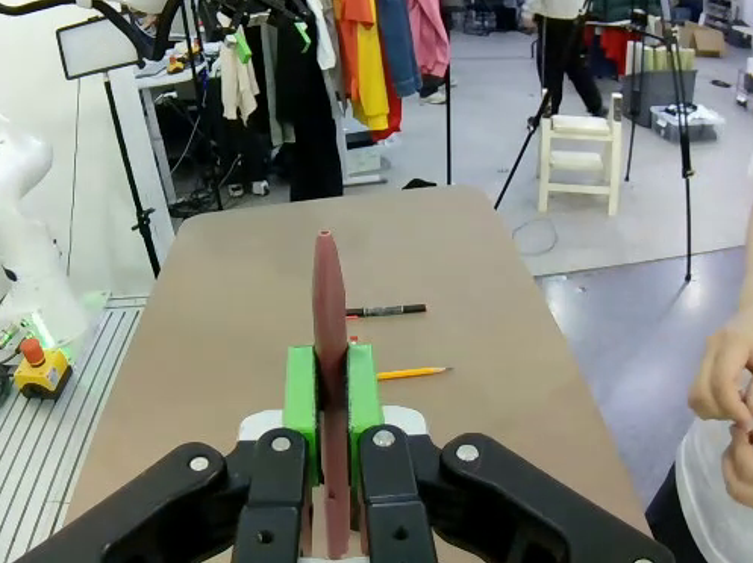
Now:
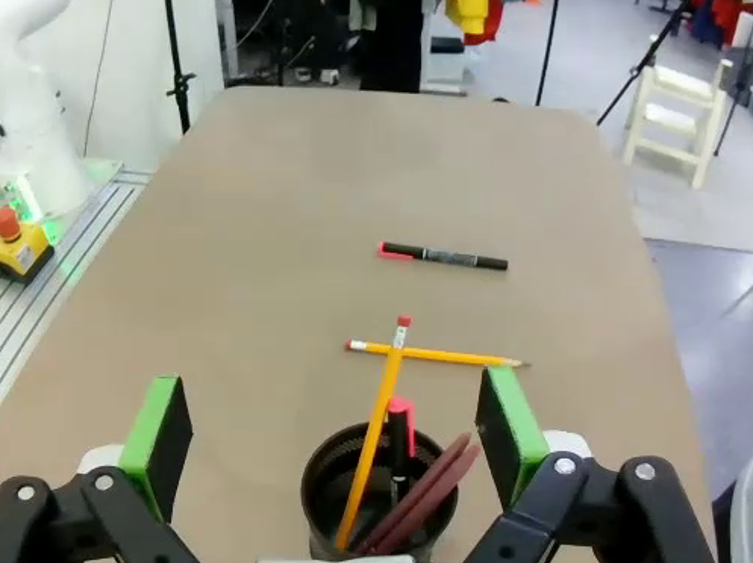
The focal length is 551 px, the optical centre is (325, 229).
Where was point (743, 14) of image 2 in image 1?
[629, 43]
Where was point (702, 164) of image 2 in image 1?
[613, 192]
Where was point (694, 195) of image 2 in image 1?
[611, 222]
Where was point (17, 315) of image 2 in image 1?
[54, 426]
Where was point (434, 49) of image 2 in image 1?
[350, 145]
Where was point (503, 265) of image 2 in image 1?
[423, 308]
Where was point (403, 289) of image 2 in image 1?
[356, 340]
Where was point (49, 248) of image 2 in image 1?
[68, 368]
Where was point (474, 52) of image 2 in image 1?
[386, 141]
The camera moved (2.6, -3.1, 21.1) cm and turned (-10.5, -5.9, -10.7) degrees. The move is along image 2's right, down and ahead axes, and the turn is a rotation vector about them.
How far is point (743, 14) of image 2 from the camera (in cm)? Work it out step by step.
Same point in image 1: (629, 43)
Lens distortion: too large to triangulate
Depth ≈ 286.9 cm
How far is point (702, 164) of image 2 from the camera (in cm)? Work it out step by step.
Same point in image 1: (613, 192)
Lens distortion: too large to triangulate
Depth ≈ 218.6 cm
